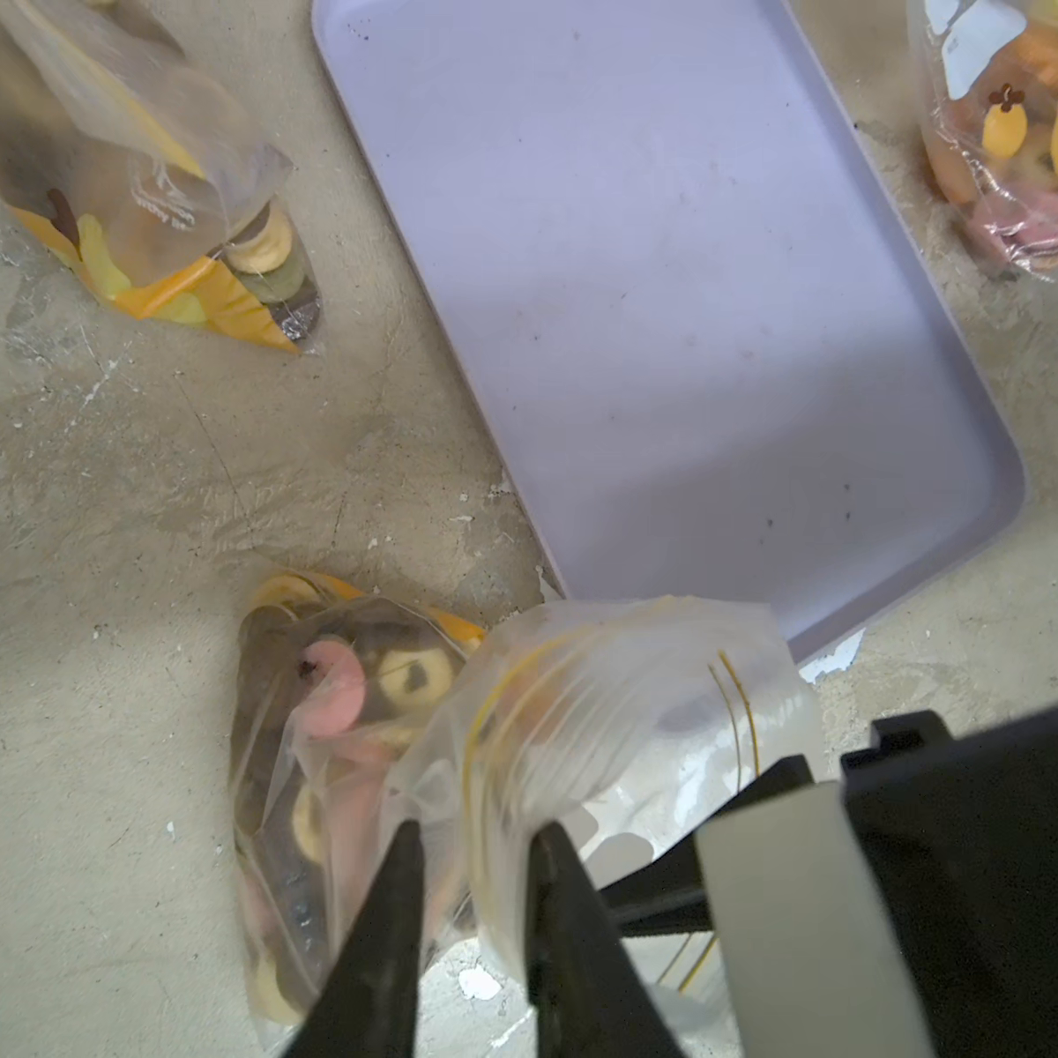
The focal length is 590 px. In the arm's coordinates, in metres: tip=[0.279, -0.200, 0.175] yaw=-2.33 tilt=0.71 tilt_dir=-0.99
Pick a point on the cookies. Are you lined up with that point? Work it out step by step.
Cookies: at (339, 697)
Going straight down, the gripper lands at: (403, 738)
Offset right in the picture: about -0.026 m
Offset up in the picture: about 0.018 m
Picture right, in the arm's axes = (cos(yaw), sin(yaw)) = (cos(-2.33), sin(-2.33)) = (-0.688, -0.725)
Picture up, in the arm's axes = (-sin(yaw), cos(yaw)) = (0.725, -0.688)
Move = offset right * picture right + offset up * picture up = -0.026 * (-0.688, -0.725) + 0.018 * (0.725, -0.688) = (0.031, 0.006) m
Target = tip + move = (0.279, -0.200) + (0.031, 0.006) = (0.310, -0.194) m
Distance to move = sqrt(0.031^2 + 0.006^2) = 0.032 m
Lined up (within 0.02 m)? 0.032 >= 0.02, so no
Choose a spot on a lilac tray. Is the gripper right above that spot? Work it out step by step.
Lilac tray: at (644, 275)
Going straight down, the gripper lands at: (403, 738)
Offset right in the picture: about 0.117 m
Offset up in the picture: about 0.212 m
Picture right, in the arm's axes = (cos(yaw), sin(yaw)) = (cos(-2.33), sin(-2.33)) = (-0.688, -0.725)
Picture up, in the arm's axes = (-sin(yaw), cos(yaw)) = (0.725, -0.688)
Move = offset right * picture right + offset up * picture up = 0.117 * (-0.688, -0.725) + 0.212 * (0.725, -0.688) = (0.073, -0.231) m
Target = tip + move = (0.279, -0.200) + (0.073, -0.231) = (0.352, -0.431) m
Distance to move = sqrt(0.073^2 + (-0.231)^2) = 0.242 m
Lined up (within 0.02 m)? 0.242 >= 0.02, so no
